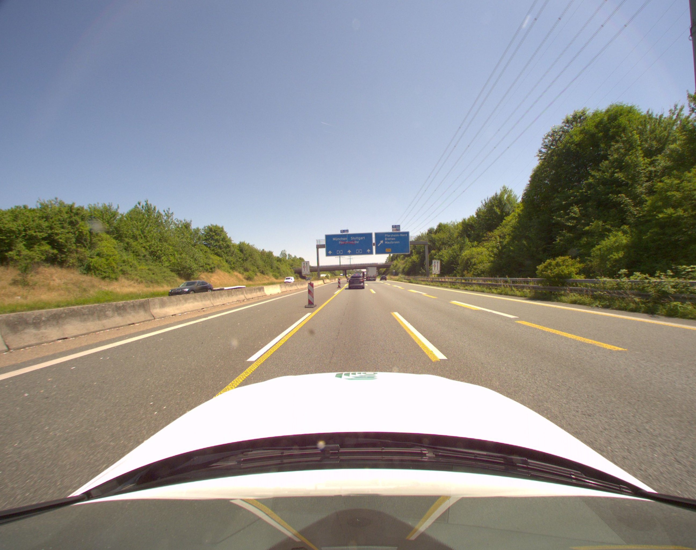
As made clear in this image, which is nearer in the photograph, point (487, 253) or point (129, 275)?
point (487, 253)

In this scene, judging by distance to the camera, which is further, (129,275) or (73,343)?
(129,275)

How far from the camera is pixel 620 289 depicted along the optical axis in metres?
11.1

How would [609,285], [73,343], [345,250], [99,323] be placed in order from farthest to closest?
[345,250] → [609,285] → [99,323] → [73,343]

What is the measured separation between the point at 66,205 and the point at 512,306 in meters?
49.4

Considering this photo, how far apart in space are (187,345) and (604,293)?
15661 millimetres

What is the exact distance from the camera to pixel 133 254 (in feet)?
127

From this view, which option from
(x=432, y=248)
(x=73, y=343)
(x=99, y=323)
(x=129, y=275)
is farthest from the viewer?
(x=432, y=248)

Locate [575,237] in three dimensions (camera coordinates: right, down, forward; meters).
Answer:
(17.98, -2.84, 21.00)

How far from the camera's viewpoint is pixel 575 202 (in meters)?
21.0

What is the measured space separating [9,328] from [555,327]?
13435 mm

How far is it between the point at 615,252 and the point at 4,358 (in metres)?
23.0

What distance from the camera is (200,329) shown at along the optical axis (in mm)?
7706

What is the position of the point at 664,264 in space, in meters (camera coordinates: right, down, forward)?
(14.48, -0.41, 12.08)

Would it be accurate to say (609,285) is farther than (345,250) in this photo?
No

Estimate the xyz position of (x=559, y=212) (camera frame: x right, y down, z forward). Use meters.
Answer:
(18.60, -5.39, 23.39)

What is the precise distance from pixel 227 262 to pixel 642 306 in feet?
252

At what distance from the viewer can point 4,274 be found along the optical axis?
76.9ft

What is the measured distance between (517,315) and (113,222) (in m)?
49.8

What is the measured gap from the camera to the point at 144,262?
40773 mm

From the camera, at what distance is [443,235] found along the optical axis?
60.4 m

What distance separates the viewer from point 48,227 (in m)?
28.0

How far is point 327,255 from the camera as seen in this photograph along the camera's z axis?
166 ft
